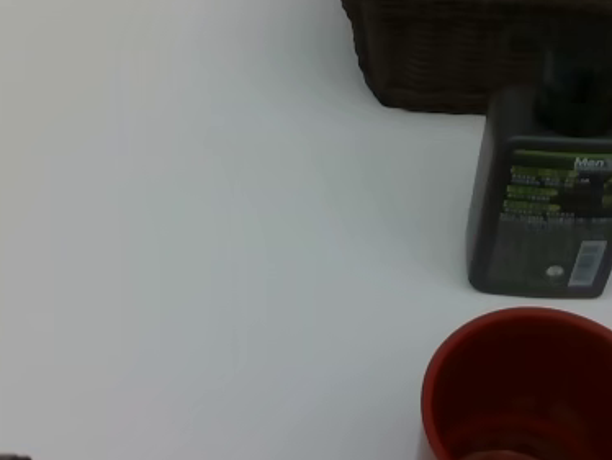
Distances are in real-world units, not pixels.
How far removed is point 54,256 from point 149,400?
3.64 inches

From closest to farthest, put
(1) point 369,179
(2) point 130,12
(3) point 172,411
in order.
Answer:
(3) point 172,411, (1) point 369,179, (2) point 130,12

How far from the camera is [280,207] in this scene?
0.488 m

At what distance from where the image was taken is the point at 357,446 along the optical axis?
404 millimetres

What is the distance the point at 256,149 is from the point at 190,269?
84 mm

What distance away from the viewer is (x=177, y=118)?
52.8 centimetres

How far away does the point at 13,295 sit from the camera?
1.480 ft

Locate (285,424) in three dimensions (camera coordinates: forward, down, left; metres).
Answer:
(0.411, 0.080, 0.008)

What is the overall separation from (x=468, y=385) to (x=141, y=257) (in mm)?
177

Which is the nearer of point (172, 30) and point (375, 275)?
point (375, 275)

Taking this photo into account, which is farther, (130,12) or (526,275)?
(130,12)

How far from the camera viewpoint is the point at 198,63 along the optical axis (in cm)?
55.9

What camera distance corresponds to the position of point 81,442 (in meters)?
0.405

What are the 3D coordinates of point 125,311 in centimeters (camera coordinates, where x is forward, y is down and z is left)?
(44.5, 3.7, 8.1)

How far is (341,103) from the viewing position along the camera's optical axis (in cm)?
53.8

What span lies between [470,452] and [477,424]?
0.046ft

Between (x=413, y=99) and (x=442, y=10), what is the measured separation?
7.2 centimetres

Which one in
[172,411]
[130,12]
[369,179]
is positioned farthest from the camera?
[130,12]

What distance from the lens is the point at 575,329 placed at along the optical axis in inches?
13.61

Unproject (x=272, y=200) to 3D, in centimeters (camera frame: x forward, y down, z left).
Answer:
(49.0, -1.5, 1.7)

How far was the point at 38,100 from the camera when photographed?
1.759 ft

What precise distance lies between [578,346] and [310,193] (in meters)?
0.182

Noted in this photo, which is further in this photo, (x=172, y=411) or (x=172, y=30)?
(x=172, y=30)
